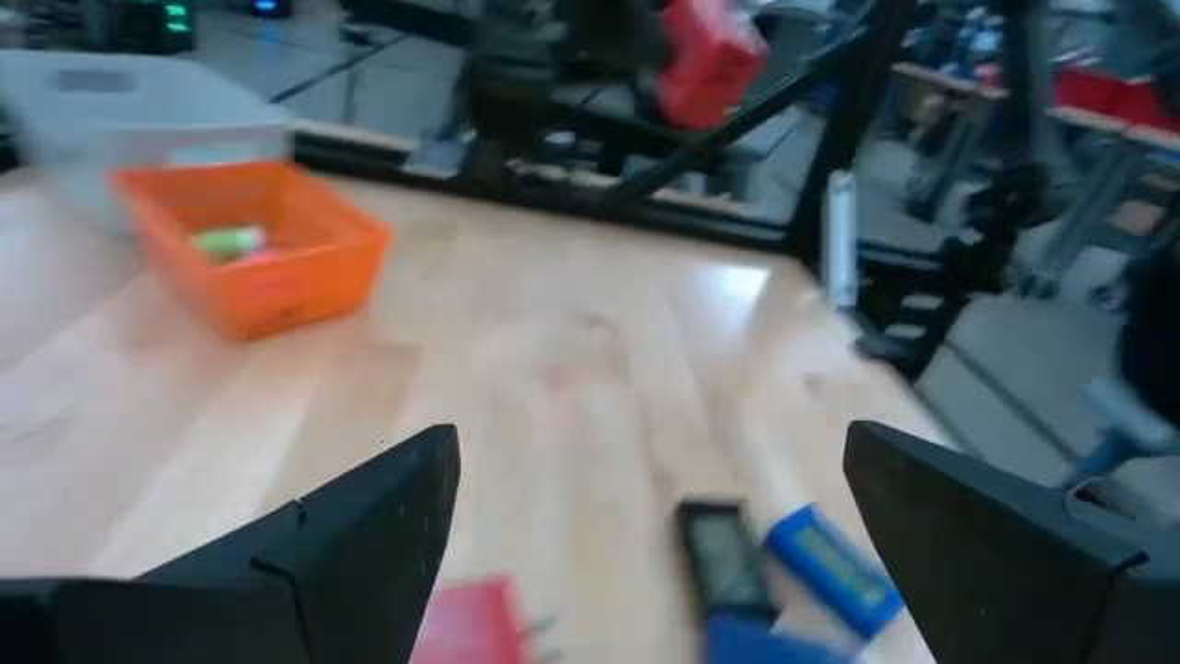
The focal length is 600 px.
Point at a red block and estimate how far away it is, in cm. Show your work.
Location: (707, 80)
Endpoints: (675, 61), (760, 68)
Apparent span = √((760 − 675)² + (68 − 61)²) = 85 px
Actual span ≈ 4.1 cm
Distance = focal length × actual span ÷ apparent span = 600 × 4.1 ÷ 85 = 28.9 cm
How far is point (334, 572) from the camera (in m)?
0.066
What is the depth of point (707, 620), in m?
0.247
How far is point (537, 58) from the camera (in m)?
0.579
